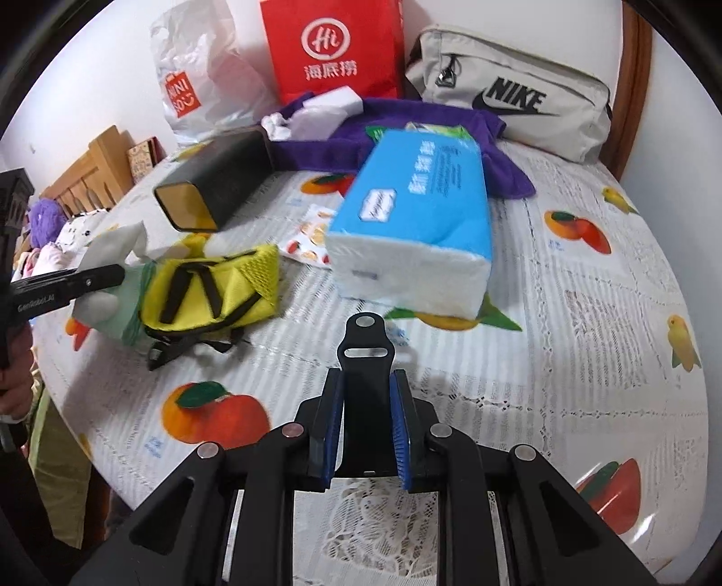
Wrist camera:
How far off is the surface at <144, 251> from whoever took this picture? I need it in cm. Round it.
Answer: Its depth is about 19 centimeters.
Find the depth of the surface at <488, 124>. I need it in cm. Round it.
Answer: I'd estimate 30 centimeters.
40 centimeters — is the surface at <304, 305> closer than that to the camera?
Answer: yes
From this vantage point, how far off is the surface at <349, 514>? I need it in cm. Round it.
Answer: Roughly 10 centimeters from the viewpoint.
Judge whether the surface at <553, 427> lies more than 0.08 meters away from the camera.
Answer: yes
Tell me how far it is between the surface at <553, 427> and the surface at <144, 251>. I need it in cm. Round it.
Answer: Close to 33 centimeters.
